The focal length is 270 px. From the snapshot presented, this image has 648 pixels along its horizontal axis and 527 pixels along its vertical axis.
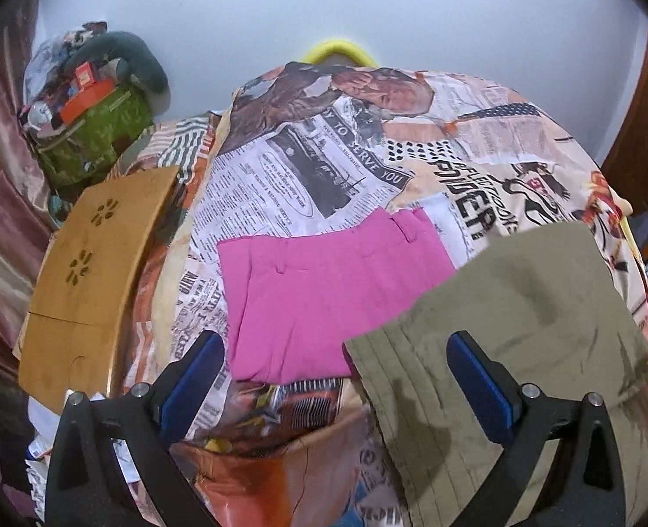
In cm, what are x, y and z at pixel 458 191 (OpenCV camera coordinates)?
(16.9, -9.1, 30.2)

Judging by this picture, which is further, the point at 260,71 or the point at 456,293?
the point at 260,71

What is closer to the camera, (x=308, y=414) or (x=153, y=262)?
(x=308, y=414)

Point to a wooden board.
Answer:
[92,273]

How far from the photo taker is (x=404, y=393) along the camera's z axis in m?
0.185

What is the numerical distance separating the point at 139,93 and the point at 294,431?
5.115 ft

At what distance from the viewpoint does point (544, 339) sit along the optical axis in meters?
0.158

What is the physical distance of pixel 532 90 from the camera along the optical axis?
95.6cm

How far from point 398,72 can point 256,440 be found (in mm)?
667

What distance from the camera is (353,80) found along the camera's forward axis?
0.446m

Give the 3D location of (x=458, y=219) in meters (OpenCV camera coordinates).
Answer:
(0.162, -0.052, 0.295)

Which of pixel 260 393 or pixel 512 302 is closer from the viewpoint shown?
pixel 512 302

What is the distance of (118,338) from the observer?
0.936 feet

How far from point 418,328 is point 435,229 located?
155 millimetres

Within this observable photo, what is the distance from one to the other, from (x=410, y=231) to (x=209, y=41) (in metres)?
1.291

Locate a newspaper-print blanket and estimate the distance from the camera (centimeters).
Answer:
(333, 159), 41.1 centimeters

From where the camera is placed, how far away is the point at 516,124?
0.364m

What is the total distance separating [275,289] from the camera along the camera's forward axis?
0.283 m

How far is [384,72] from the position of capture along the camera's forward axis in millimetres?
465
